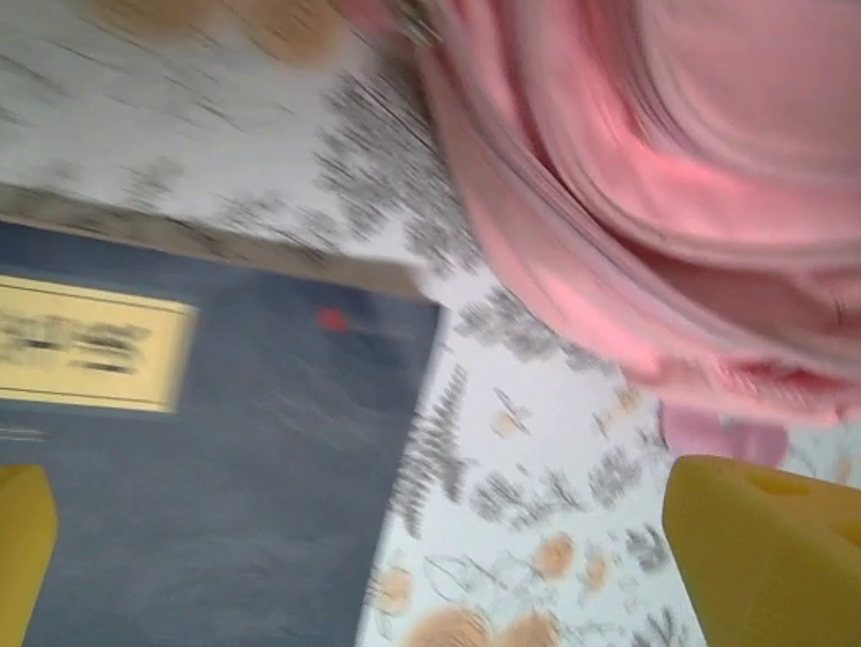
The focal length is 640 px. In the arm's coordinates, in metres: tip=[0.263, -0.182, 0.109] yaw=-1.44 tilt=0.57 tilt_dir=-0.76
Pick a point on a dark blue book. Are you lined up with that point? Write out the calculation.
Dark blue book: pixel (212, 411)
Spot straight below the gripper: (210, 353)
Offset right in the image ≈ 0.000 m
Offset up in the image ≈ -0.017 m
Image right, in the arm's axes = (cos(yaw), sin(yaw)) = (cos(-1.44), sin(-1.44)) = (0.130, -0.991)
Image up, in the arm's axes = (-sin(yaw), cos(yaw)) = (0.991, 0.130)
Move = offset right × image right + offset up × image up = 0.000 × (0.130, -0.991) + (-0.017) × (0.991, 0.130) = (-0.017, -0.002) m
Goal = tip + move = (0.263, -0.182) + (-0.017, -0.002) = (0.246, -0.184) m
Distance to move = √((-0.017)² + (-0.002)²) = 0.017 m
Lined up (within 0.02 m)? 0.017 < 0.02, so yes
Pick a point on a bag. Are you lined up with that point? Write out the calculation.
Bag: pixel (638, 61)
Spot straight below the gripper: (210, 353)
Offset right in the image ≈ 0.104 m
Offset up in the image ≈ 0.076 m
Image right, in the arm's axes = (cos(yaw), sin(yaw)) = (cos(-1.44), sin(-1.44)) = (0.130, -0.991)
Image up, in the arm's axes = (-sin(yaw), cos(yaw)) = (0.991, 0.130)
Move = offset right × image right + offset up × image up = 0.104 × (0.130, -0.991) + 0.076 × (0.991, 0.130) = (0.089, -0.093) m
Goal = tip + move = (0.263, -0.182) + (0.089, -0.093) = (0.352, -0.275) m
Distance to move = √(0.089² + (-0.093)²) = 0.129 m
Lined up (within 0.02 m)? 0.129 ≥ 0.02, so no
